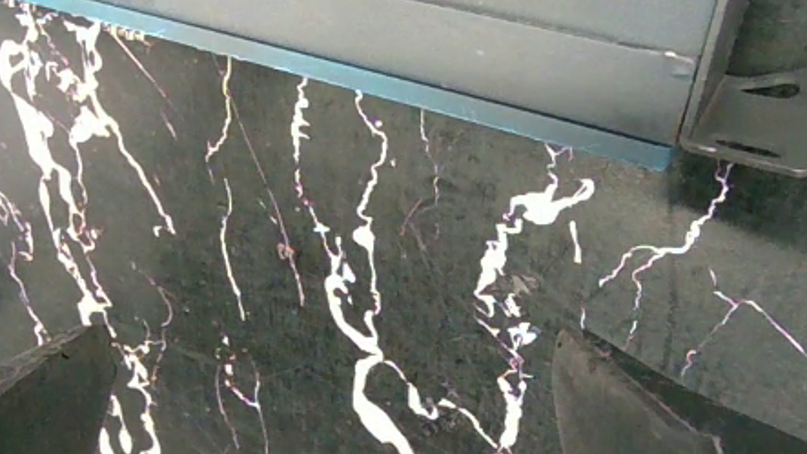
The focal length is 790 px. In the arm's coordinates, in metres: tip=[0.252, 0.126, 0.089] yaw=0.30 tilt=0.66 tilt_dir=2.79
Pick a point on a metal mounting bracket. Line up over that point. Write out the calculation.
Metal mounting bracket: at (756, 119)
Going straight down, the gripper lands at: (488, 200)
Error right in the image ~ 0.060 m
Error up in the image ~ 0.039 m
Image right, in the arm's axes = (cos(yaw), sin(yaw)) = (cos(0.30), sin(0.30)) = (0.955, 0.296)
Image up, in the arm's axes = (-sin(yaw), cos(yaw)) = (-0.296, 0.955)
Move = error right * image right + error up * image up = 0.060 * (0.955, 0.296) + 0.039 * (-0.296, 0.955) = (0.046, 0.055) m
Goal = tip + move = (0.252, 0.126) + (0.046, 0.055) = (0.298, 0.181) m
Length of the move = sqrt(0.046**2 + 0.055**2) = 0.072 m
Lined up before the move (within 0.02 m)? 0.072 >= 0.02, so no
